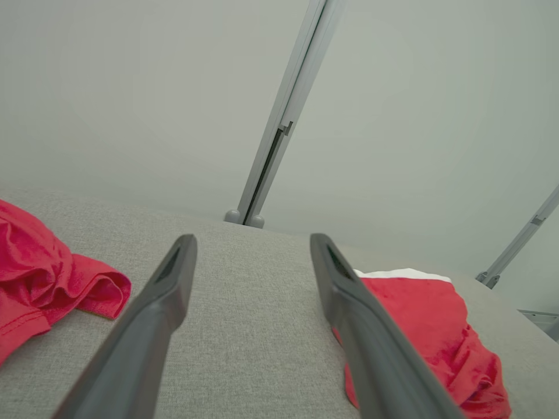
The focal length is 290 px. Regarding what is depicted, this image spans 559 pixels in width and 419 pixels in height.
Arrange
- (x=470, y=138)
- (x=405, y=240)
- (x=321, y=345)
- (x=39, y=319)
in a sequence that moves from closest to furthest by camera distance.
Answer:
1. (x=39, y=319)
2. (x=321, y=345)
3. (x=470, y=138)
4. (x=405, y=240)

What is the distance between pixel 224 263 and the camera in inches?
12.58

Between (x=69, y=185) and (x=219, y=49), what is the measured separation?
44.7 centimetres

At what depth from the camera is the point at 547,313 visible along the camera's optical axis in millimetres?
1379

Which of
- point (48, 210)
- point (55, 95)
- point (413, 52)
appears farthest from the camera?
point (413, 52)

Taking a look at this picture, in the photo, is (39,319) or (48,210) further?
(48,210)

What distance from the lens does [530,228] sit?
1082mm

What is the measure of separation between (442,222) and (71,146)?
106.7cm

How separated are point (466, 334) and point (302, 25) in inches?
23.83

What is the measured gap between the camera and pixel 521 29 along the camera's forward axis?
72.2cm

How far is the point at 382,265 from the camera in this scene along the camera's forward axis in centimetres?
49.9

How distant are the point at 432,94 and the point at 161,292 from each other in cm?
84.6

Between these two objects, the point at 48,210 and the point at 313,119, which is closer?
the point at 48,210

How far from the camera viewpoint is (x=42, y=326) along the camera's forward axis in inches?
6.39

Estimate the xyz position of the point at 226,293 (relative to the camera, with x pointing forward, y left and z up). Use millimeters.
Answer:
(274, 51, -82)

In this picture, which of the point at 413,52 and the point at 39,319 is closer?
the point at 39,319

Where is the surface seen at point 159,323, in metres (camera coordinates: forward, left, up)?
(0.068, 0.030, -0.028)

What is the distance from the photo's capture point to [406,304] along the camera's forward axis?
0.283 meters

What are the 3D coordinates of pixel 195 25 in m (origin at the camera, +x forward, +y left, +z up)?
(0.548, 0.161, 0.352)

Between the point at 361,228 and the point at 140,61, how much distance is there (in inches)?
28.46

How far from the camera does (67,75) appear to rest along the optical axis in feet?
1.725

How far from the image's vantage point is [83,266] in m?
0.208
